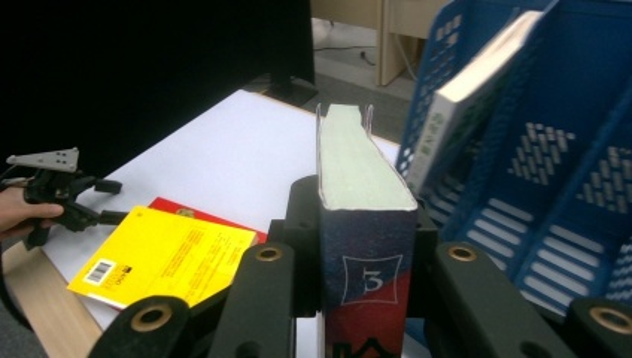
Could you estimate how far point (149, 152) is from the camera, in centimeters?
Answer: 66.1 centimeters
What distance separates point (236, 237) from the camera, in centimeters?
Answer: 45.1 centimeters
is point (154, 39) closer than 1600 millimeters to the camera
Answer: Yep
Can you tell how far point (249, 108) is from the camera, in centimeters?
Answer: 73.4 centimeters
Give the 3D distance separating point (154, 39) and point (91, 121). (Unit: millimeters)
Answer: 395 millimeters
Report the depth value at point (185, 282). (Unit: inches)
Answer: 16.1 inches
